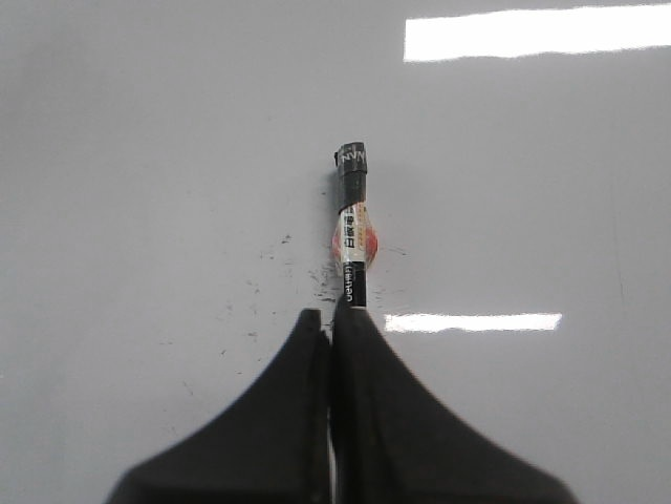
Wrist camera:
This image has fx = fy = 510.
depth of the point at (521, 19)
Roughly is fine.
38 centimeters.
How far is the point at (254, 184) located from the point at (197, 36)? Roughly is fine.
13 centimeters.
how far the point at (368, 208) from the point at (521, 19)
Roughly is fine.
18 centimeters.
what depth is the point at (368, 208) at
Roughly is fine.
35 centimeters.
Next, the distance between the point at (123, 302) and the point at (268, 46). Roughly is fine.
21 centimeters.
